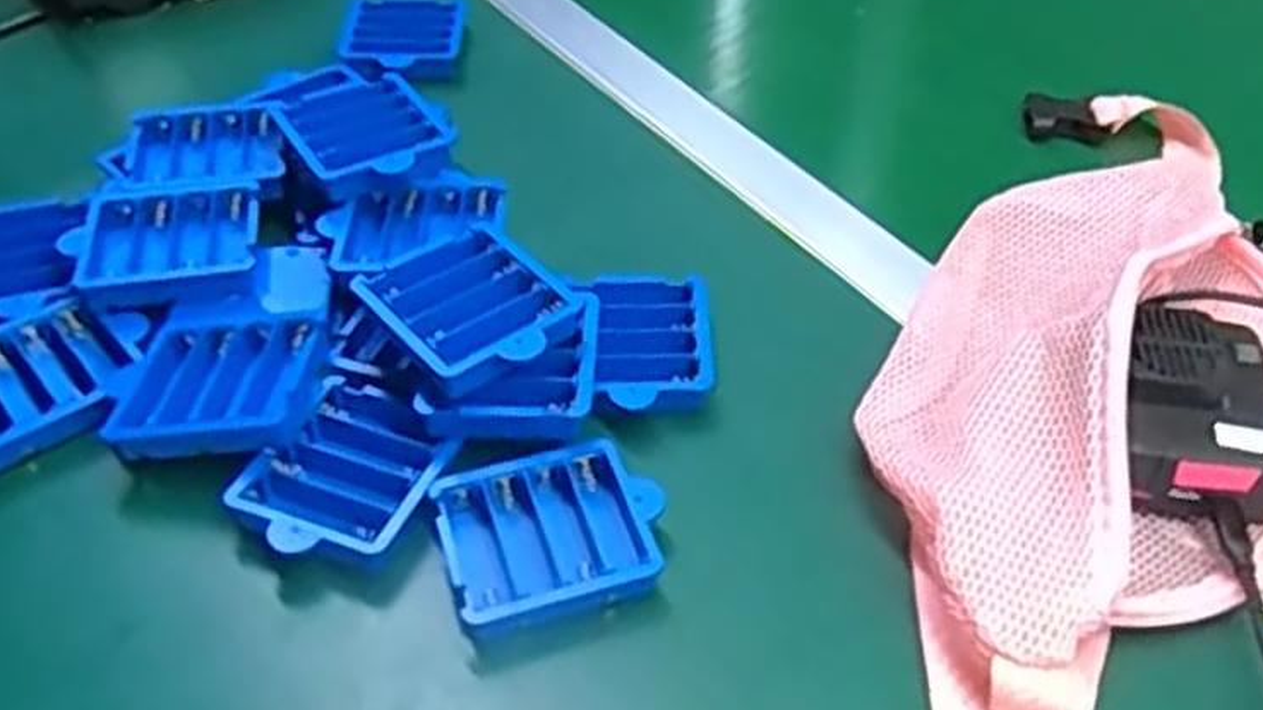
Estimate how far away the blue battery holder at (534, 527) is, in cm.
45.4
